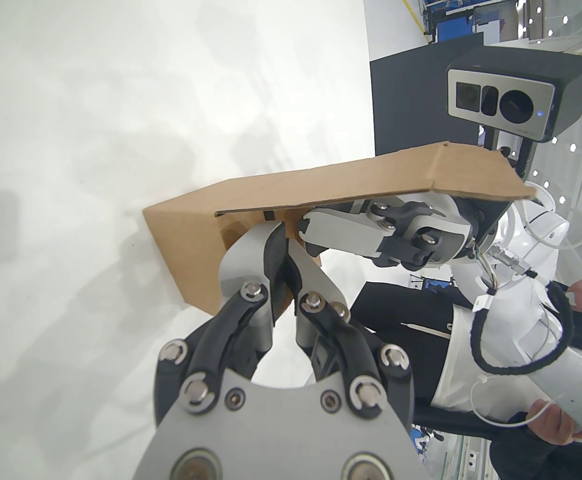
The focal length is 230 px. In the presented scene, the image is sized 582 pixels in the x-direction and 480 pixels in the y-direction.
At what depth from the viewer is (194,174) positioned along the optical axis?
0.18 meters

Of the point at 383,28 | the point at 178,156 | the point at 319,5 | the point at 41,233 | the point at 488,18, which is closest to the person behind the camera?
the point at 41,233

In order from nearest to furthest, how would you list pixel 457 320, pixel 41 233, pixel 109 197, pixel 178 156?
1. pixel 41 233
2. pixel 109 197
3. pixel 178 156
4. pixel 457 320

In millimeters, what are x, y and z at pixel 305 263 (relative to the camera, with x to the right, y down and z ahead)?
(7, 11, 112)

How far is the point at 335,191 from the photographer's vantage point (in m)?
0.10

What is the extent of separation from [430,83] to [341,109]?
0.72 m

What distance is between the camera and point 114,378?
0.14 meters

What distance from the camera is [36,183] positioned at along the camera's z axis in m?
0.10

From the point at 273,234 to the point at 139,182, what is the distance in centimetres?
10.7

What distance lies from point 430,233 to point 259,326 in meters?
0.12

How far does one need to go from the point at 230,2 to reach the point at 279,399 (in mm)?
283

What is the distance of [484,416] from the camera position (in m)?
0.56

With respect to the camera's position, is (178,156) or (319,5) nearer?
(178,156)

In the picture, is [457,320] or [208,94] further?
[457,320]

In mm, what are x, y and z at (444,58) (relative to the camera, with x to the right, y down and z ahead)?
(542, -642, 763)

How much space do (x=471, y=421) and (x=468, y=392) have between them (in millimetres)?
84

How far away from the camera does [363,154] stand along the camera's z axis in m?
0.46

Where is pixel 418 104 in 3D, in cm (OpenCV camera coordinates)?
(49.4, -52.2, 86.3)

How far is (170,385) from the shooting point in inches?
2.36

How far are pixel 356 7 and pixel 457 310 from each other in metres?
0.80

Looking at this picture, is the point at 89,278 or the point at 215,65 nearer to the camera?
the point at 89,278

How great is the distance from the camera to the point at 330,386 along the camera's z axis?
6.1 cm

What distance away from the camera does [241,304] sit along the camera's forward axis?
3.25 inches
